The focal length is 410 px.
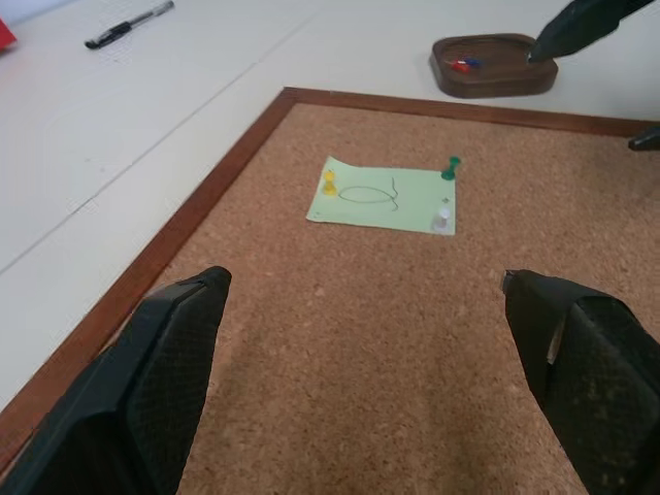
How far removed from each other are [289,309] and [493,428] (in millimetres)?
88

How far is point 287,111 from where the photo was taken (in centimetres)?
28.5

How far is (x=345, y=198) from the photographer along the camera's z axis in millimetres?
218

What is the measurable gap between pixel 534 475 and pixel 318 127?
222 millimetres

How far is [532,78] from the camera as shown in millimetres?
292

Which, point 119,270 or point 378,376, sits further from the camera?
point 119,270

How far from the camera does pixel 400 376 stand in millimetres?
148

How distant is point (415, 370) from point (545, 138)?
174mm

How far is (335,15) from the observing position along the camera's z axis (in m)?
0.448

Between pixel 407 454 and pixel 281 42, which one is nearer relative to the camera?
pixel 407 454

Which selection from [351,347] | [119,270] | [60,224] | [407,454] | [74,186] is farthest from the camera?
[74,186]

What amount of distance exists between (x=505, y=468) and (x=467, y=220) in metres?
0.112

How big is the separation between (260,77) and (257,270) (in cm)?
23.2

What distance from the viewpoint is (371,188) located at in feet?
0.729

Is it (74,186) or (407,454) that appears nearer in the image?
(407,454)

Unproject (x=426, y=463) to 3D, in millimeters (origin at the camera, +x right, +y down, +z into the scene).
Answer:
(31, 68, 128)

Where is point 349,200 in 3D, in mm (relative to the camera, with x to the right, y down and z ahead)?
(11, -26, 216)

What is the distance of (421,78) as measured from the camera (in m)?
0.328

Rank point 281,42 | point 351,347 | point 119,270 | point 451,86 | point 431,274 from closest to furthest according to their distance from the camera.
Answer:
1. point 351,347
2. point 431,274
3. point 119,270
4. point 451,86
5. point 281,42

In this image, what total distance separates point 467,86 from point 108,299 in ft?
0.905

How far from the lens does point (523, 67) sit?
305mm

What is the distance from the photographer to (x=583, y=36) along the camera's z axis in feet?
0.681

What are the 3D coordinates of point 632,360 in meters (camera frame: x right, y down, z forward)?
(0.046, 0.017, 0.061)
